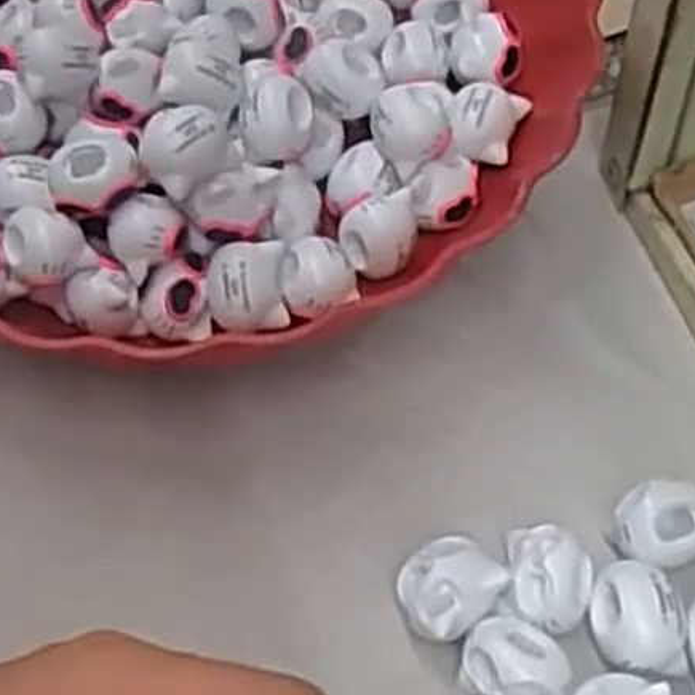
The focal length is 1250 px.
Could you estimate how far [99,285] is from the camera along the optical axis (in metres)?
0.347

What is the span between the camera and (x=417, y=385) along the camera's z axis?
14.30 inches

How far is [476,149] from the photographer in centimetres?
37.8

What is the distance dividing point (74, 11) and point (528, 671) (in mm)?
222

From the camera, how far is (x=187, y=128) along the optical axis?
0.334m

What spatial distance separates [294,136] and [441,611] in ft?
0.449

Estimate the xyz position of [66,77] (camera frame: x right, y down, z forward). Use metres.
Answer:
(-0.081, -0.078, 0.350)

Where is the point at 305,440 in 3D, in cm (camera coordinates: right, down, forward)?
(-1.2, 2.5, 35.8)

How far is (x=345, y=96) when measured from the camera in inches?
14.65

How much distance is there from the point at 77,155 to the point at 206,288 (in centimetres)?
5.2

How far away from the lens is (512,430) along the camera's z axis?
0.356 m

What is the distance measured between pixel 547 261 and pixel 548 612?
0.114 metres

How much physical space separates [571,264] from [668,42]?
8.3 cm

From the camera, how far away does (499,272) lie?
14.97 inches

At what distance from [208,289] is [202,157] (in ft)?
0.126

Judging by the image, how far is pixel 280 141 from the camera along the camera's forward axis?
35.8 cm

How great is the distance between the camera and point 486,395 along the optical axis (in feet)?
1.189

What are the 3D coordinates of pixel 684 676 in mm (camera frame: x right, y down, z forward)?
(79, 77, 316)
